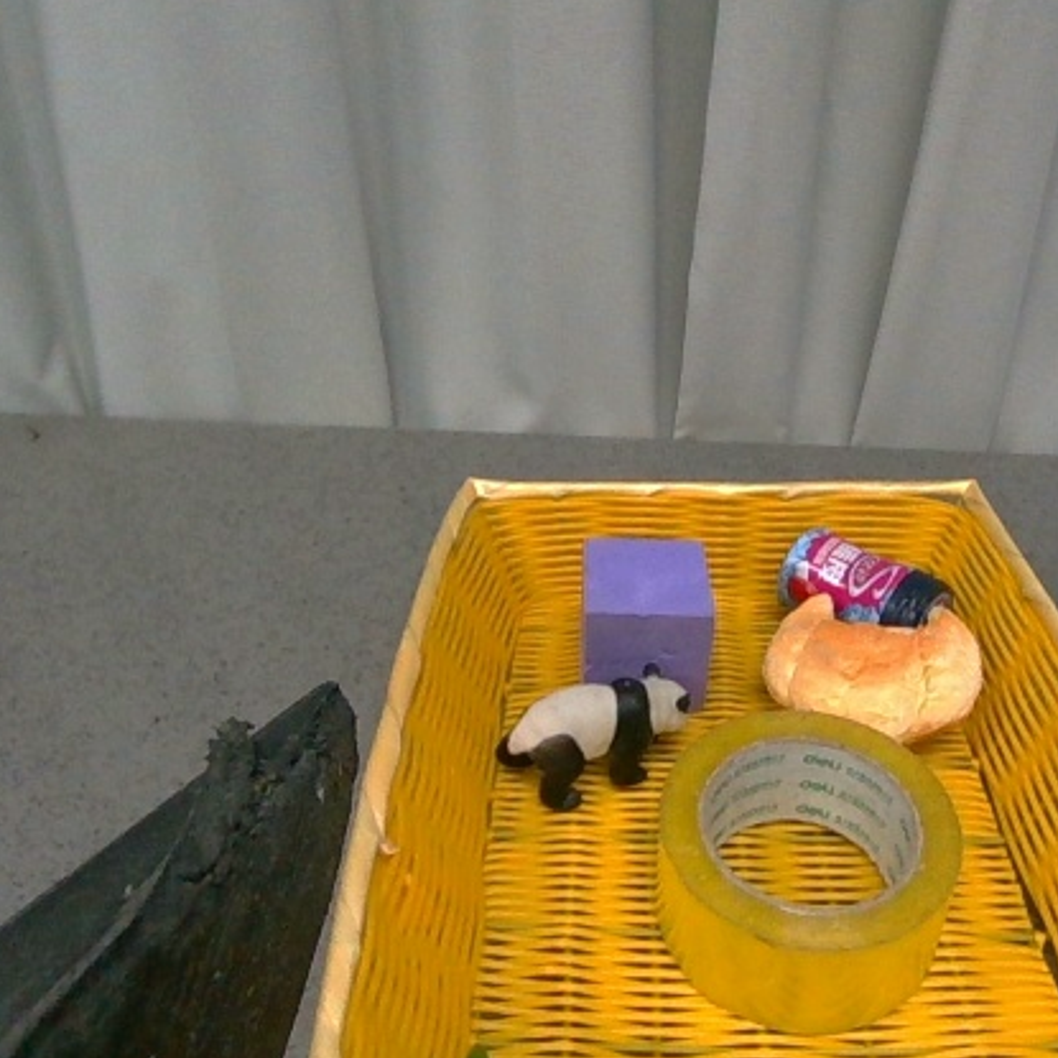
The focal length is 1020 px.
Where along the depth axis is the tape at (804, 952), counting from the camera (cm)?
Close to 33.3 centimeters.
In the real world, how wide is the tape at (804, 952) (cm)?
Somewhere near 10.1 centimeters.
